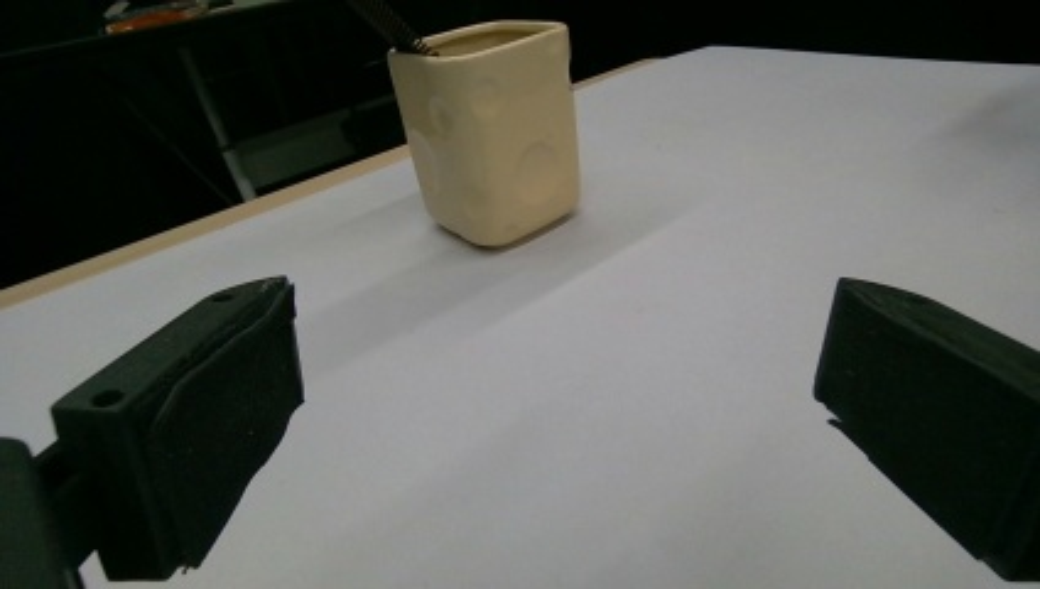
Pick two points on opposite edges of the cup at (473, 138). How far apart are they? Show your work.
Actual size ≈ 9.6 cm
Edge pixels: (413, 154), (574, 113)
Size in pixels = √((574 − 413)² + (154 − 113)²) = 166 px
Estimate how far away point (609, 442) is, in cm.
19.3
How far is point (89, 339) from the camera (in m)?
0.296
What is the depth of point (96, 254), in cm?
147.6
